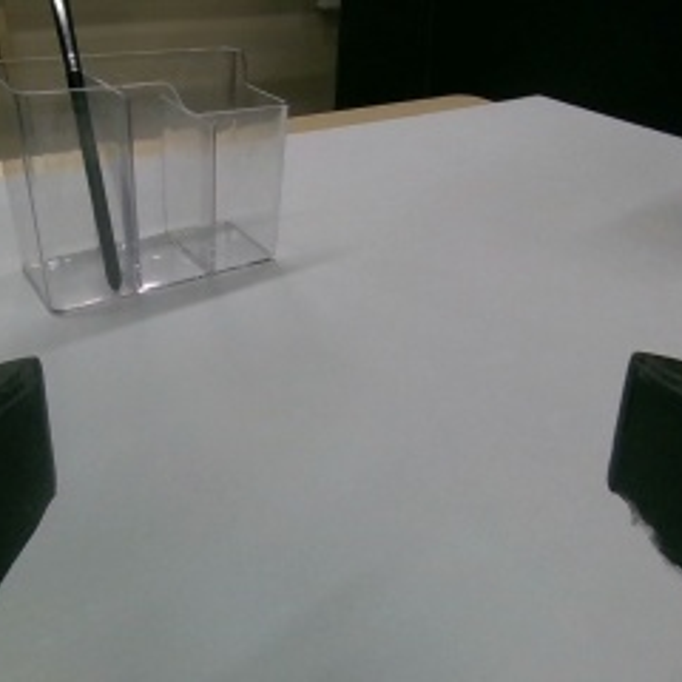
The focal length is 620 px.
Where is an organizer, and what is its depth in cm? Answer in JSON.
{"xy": [188, 129], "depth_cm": 27.3}
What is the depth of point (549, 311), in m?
0.320
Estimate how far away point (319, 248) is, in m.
0.363
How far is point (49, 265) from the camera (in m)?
0.275
